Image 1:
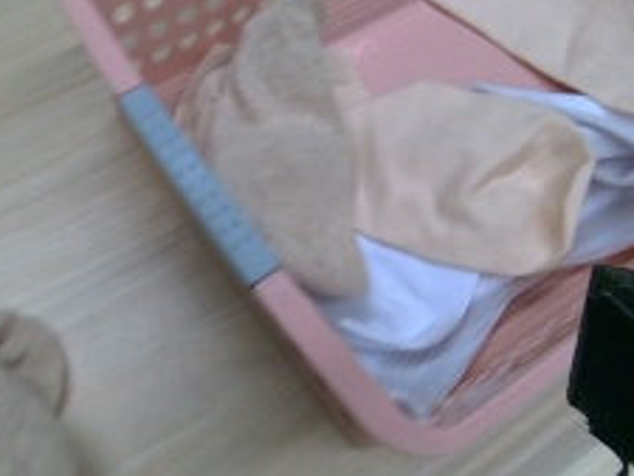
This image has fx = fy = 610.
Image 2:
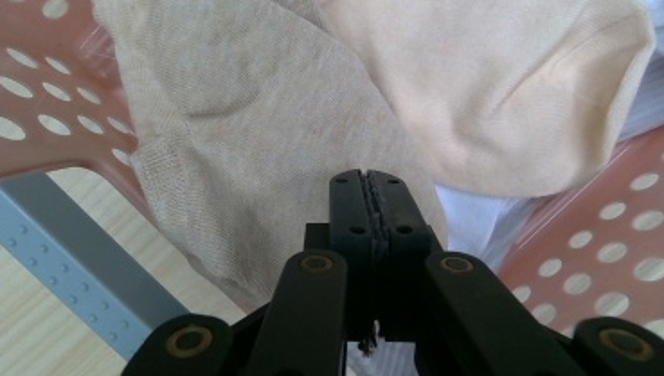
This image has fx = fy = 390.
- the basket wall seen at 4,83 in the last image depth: 0.107m
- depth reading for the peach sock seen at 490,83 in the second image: 0.131m
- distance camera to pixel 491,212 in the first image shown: 0.263m
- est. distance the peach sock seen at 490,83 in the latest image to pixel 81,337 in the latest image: 0.201m
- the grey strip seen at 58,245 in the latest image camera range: 0.084m
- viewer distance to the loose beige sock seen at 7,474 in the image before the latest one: 0.193m
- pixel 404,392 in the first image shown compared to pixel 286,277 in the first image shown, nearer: Pixel 286,277 in the first image shown
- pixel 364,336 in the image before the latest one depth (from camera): 0.236m
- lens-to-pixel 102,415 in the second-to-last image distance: 0.228m
